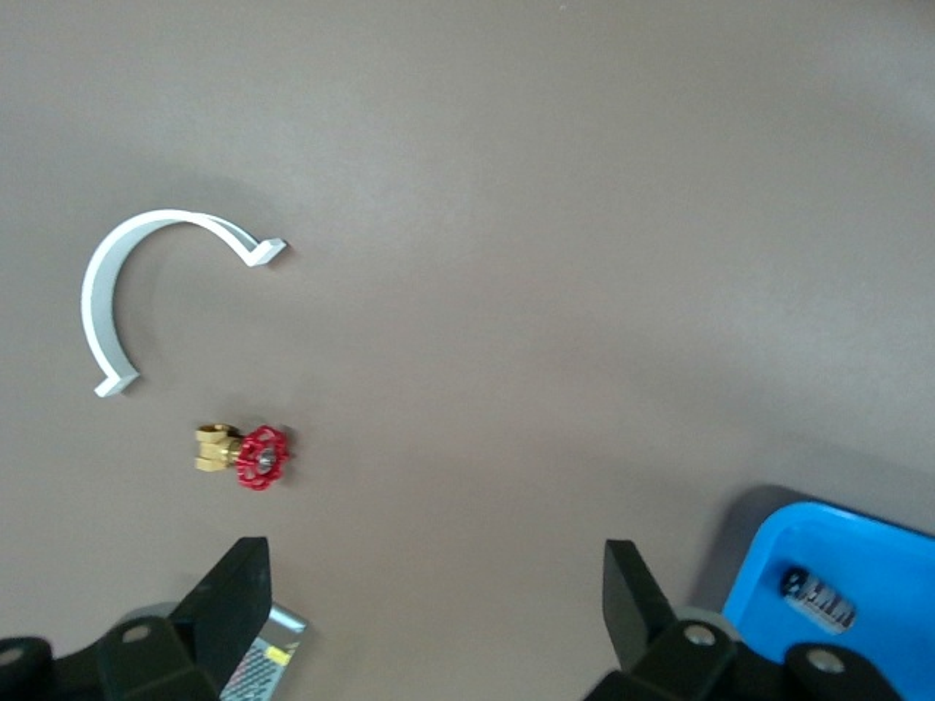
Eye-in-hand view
1. If pixels are streamed from the bottom row upward, does the white curved clip arrive after the capacitor?
yes
2. If this photo were flipped left-to-right, would the white curved clip appear to the right or left of the capacitor?
right
3. If you reflected this image in a mirror held along its bottom edge, would the reflection show the white curved clip to the left or right of the capacitor?
left
